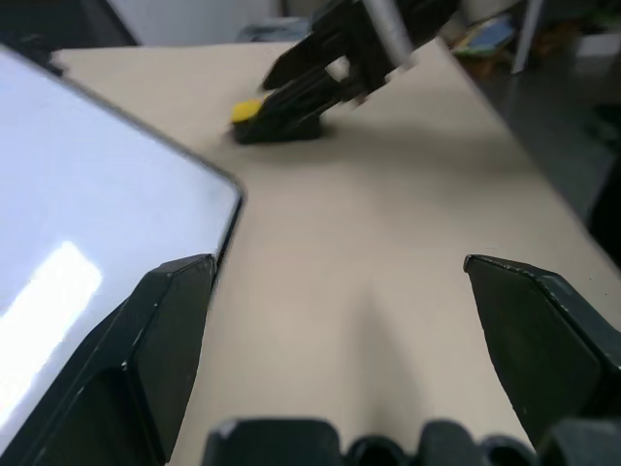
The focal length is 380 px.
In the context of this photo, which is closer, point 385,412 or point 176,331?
point 176,331

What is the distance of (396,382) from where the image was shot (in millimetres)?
144

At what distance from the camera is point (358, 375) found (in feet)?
0.488

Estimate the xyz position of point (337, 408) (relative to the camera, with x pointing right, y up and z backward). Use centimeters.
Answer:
(1.0, -6.4, -14.0)

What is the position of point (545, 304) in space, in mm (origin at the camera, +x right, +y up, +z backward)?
(44, -13, -70)

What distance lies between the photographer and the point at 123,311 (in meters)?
0.068

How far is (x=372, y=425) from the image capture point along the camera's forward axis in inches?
5.28

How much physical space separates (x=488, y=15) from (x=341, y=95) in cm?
9.8

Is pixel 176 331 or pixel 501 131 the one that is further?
pixel 501 131

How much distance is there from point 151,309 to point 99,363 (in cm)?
1.2

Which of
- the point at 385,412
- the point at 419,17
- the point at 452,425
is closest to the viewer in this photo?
the point at 452,425

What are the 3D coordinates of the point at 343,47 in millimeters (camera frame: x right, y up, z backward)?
(22, 117, -237)

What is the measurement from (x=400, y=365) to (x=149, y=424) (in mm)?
107

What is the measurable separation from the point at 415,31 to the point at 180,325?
0.231 m

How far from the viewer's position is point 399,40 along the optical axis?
0.768 feet

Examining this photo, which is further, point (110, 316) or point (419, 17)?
point (419, 17)

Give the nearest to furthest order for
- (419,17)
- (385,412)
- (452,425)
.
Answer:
(452,425) < (385,412) < (419,17)

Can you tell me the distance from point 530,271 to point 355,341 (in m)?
0.093

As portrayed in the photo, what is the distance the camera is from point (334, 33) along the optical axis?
0.769ft

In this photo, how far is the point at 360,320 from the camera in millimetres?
167

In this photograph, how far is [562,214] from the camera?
222 millimetres

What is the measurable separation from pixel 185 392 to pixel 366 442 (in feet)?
0.129

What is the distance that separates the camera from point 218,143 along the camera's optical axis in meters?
0.312
